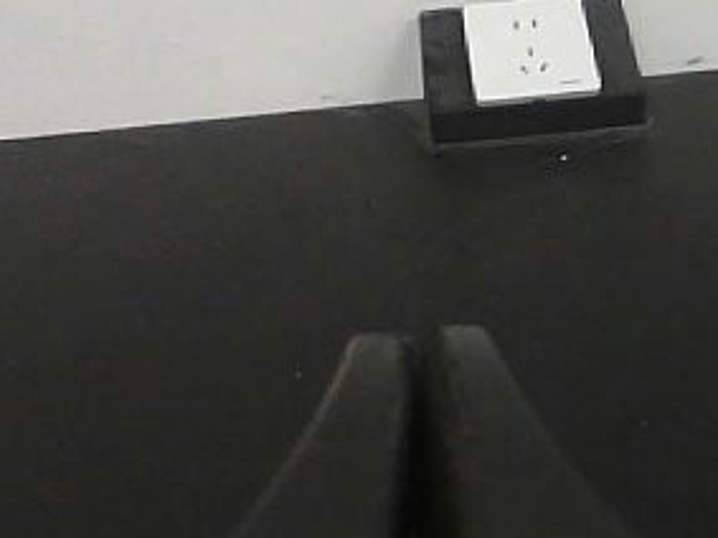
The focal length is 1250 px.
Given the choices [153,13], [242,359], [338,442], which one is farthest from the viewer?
[153,13]

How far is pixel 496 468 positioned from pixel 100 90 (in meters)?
0.855

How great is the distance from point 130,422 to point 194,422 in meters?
0.030

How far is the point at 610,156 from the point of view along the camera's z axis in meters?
0.796

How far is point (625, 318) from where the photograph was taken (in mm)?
627

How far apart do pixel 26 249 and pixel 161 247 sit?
8.2 centimetres

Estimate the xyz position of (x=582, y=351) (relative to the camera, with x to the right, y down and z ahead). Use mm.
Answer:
(107, 39, 606)

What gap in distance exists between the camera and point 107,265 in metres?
0.735

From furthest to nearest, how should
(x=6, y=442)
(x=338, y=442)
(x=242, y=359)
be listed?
1. (x=242, y=359)
2. (x=6, y=442)
3. (x=338, y=442)

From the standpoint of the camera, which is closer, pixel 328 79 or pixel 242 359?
pixel 242 359

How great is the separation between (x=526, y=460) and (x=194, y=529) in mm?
450

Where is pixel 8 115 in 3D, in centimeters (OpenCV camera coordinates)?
(-25.5, -11.2, 91.9)

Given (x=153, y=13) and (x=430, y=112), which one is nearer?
(x=430, y=112)

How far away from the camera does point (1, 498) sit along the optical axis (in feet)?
1.829

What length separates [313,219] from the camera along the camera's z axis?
75.8 centimetres

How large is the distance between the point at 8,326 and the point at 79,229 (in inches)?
4.26

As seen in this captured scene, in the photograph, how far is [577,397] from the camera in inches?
22.64

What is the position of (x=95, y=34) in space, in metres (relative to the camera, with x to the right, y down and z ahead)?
(-0.189, -0.167, 0.889)

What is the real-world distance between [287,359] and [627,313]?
0.561 feet

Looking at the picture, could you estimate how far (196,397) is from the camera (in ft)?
2.000

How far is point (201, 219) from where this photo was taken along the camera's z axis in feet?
2.539

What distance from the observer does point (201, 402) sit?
605 millimetres

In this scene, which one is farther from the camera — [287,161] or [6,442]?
[287,161]
